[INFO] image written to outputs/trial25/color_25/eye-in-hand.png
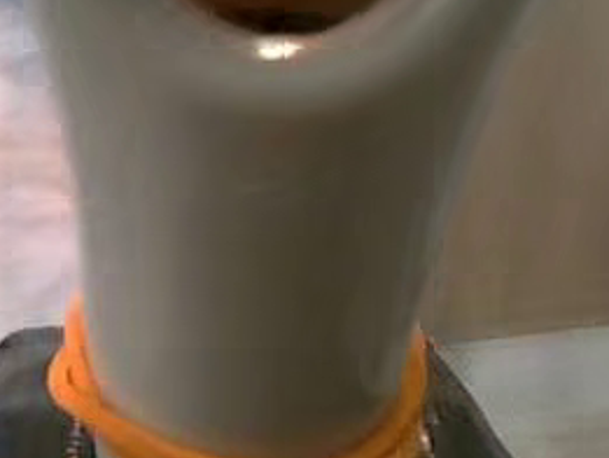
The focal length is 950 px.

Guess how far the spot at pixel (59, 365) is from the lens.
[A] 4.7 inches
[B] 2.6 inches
B
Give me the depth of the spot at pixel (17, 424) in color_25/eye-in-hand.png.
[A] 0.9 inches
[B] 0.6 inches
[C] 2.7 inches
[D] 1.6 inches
C
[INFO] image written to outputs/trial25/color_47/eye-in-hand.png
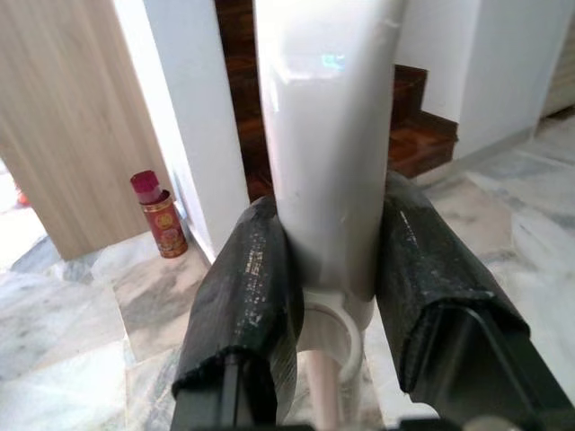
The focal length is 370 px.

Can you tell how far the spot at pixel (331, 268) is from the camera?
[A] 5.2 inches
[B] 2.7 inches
B
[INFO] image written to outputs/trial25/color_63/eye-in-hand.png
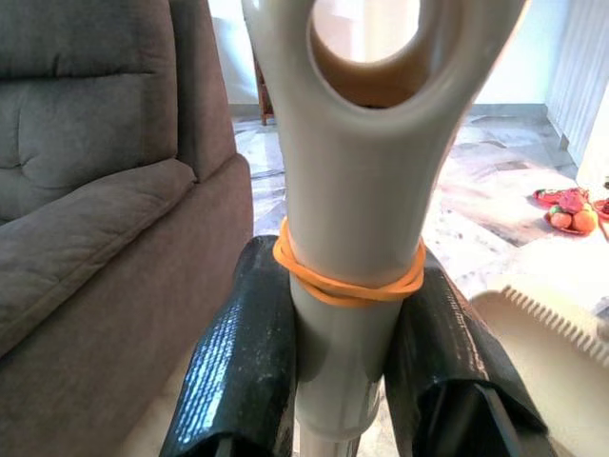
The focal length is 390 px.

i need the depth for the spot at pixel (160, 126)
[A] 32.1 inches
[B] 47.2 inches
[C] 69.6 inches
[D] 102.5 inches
A
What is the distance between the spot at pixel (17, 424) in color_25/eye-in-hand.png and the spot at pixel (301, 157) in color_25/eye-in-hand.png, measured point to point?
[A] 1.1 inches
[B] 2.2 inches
A
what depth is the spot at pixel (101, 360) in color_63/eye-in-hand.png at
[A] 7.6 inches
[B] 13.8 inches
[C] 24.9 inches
C
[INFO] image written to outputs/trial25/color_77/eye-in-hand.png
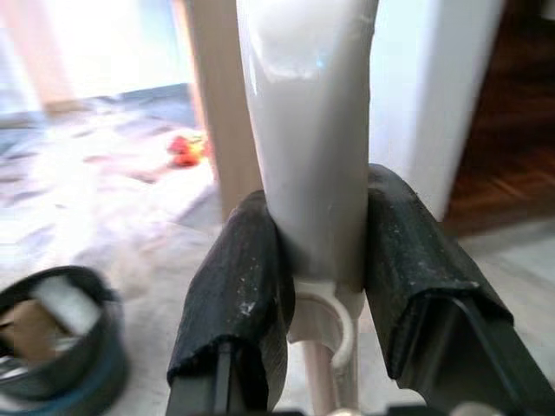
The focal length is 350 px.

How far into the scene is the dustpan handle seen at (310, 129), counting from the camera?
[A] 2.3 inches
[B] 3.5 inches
A
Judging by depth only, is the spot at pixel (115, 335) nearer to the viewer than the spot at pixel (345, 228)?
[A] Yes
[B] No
B
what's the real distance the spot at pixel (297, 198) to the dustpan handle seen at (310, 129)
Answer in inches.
0.5 inches
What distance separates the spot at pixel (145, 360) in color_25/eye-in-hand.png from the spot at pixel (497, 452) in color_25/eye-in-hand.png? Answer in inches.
1.2 inches
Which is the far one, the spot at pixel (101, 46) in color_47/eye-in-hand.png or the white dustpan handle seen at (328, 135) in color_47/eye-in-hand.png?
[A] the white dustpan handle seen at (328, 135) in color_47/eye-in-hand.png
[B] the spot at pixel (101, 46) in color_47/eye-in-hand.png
B
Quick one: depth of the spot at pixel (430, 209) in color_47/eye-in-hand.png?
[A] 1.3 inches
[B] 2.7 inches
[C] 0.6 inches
B
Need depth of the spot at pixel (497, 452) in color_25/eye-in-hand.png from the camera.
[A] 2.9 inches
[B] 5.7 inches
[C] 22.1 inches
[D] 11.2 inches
A
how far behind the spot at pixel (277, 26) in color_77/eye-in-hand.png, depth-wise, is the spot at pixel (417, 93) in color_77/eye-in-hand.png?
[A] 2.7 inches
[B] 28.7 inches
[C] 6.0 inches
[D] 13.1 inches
B
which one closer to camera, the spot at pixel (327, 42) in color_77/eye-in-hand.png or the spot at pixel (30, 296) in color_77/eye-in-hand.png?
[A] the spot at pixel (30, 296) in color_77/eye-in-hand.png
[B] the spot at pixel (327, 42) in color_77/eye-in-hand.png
B
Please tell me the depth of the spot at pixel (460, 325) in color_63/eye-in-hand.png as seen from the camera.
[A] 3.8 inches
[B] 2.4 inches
B
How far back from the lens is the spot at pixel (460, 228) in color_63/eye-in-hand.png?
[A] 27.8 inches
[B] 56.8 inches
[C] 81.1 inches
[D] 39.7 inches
B
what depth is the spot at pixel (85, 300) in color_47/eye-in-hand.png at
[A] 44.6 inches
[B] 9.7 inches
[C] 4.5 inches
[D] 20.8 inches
A
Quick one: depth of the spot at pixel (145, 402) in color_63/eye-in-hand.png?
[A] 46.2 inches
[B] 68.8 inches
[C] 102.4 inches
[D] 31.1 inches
D
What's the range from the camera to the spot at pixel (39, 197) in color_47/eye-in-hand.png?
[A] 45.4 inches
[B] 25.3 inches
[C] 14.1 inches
A
